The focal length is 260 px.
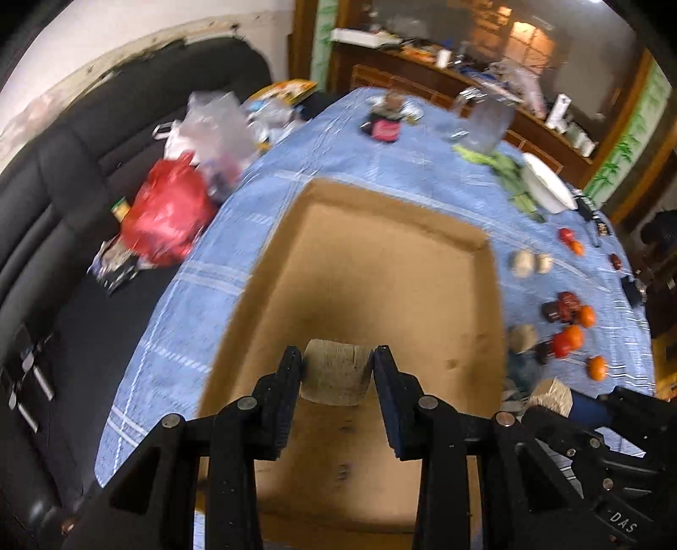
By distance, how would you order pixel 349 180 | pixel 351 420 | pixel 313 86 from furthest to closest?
pixel 313 86
pixel 349 180
pixel 351 420

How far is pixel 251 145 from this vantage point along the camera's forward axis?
0.647 metres

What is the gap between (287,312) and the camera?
0.697 feet

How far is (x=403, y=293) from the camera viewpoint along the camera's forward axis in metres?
0.236

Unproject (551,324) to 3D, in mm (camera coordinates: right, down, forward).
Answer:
(267, 50, 241)

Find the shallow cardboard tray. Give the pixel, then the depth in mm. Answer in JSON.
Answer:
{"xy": [482, 250], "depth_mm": 259}

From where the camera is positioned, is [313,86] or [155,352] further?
[313,86]

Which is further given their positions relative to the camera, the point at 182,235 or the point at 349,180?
the point at 182,235

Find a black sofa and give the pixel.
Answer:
(63,178)

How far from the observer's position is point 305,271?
235mm

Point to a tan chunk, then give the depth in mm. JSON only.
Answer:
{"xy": [334, 377], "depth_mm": 114}

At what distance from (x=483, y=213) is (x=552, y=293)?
0.151 m

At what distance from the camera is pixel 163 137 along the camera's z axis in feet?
2.028

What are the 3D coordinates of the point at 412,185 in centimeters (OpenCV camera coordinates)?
(9.2, -12.2, 29.5)

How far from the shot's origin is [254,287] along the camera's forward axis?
184 mm

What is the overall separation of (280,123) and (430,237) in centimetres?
79.8

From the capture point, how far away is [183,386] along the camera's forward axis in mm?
161

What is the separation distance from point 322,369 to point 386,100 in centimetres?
39.2

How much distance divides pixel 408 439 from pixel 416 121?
55.2 cm

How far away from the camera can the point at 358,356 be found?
0.115 meters
